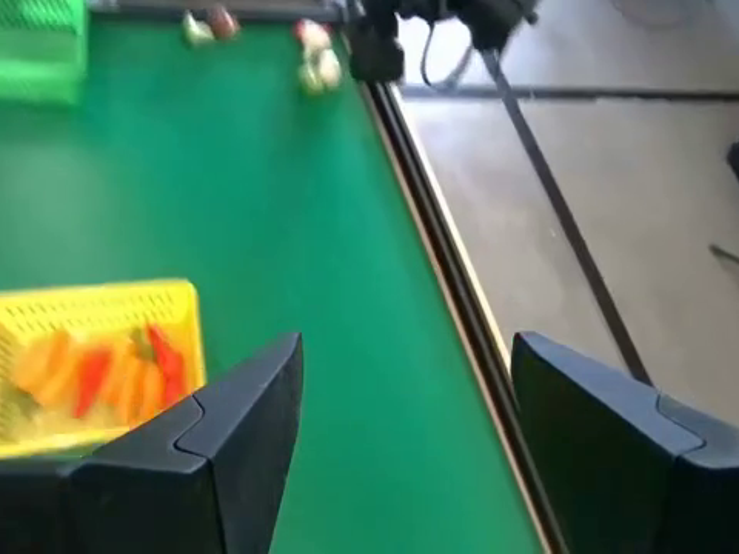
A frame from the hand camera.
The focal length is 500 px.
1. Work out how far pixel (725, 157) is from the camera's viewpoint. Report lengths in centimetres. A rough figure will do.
251 centimetres.
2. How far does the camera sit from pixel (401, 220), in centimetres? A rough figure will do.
58 centimetres.
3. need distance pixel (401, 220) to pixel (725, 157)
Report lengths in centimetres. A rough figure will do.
268 centimetres.
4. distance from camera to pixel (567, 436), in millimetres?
85 millimetres.
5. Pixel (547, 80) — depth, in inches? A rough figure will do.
91 inches.
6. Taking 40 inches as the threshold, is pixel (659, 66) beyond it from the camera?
Yes.
